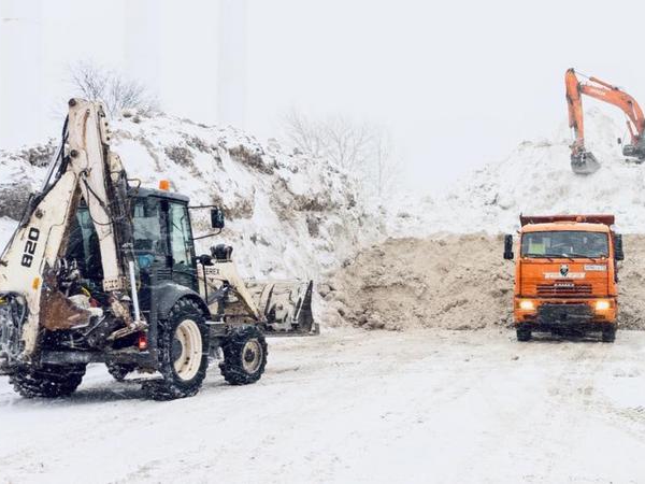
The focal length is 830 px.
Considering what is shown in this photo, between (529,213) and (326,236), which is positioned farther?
(529,213)

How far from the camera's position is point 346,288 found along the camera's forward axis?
2324 centimetres

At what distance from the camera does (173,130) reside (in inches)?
865

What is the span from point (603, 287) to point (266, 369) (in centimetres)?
760

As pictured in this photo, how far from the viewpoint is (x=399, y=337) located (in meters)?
19.5

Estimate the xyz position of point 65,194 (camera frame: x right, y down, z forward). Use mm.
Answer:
(-3025, -563, 9914)

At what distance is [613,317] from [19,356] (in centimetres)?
1214

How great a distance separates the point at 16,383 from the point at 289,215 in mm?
14356

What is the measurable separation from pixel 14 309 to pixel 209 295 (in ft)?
9.81

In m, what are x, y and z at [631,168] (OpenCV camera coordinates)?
(13.75, -3.28, 36.32)

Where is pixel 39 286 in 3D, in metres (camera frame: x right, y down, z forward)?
(-3.19, 0.50, 9.52)

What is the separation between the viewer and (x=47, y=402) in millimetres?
10393

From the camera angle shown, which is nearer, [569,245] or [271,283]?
[271,283]

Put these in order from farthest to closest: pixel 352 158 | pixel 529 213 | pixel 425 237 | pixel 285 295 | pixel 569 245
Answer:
pixel 352 158
pixel 529 213
pixel 425 237
pixel 569 245
pixel 285 295

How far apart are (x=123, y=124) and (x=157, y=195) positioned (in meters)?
10.5

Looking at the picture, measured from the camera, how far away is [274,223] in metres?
23.3

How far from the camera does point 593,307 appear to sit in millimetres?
16922

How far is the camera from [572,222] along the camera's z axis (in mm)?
18994

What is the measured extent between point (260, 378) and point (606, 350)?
7.56 m

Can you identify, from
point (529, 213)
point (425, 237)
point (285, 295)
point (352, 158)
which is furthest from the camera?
point (352, 158)

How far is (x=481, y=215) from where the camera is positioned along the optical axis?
33975 millimetres

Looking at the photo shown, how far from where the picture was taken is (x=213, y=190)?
21.3 meters

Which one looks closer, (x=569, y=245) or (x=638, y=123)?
(x=569, y=245)
